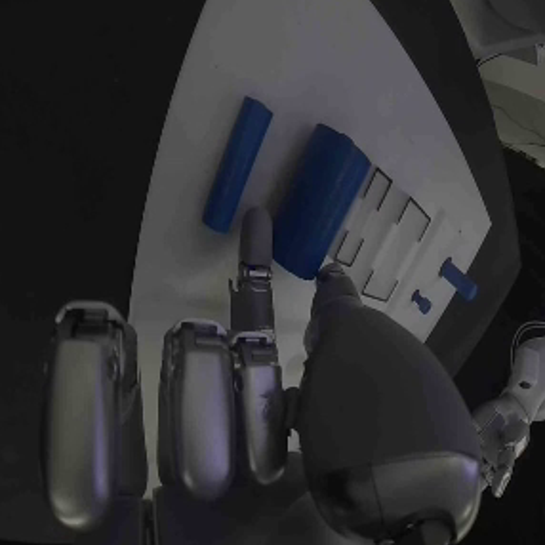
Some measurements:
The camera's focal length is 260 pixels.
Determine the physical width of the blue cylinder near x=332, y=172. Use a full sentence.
The estimated width of the blue cylinder near x=332, y=172 is 2.9 cm.
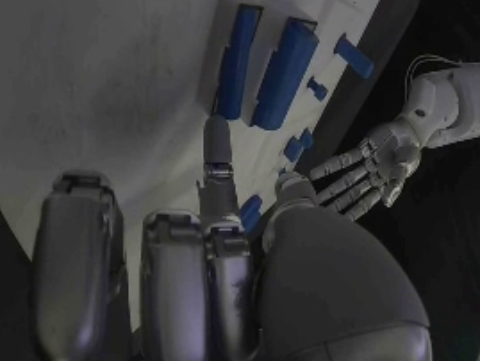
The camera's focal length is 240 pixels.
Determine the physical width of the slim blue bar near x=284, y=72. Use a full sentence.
The estimated width of the slim blue bar near x=284, y=72 is 2.4 cm.
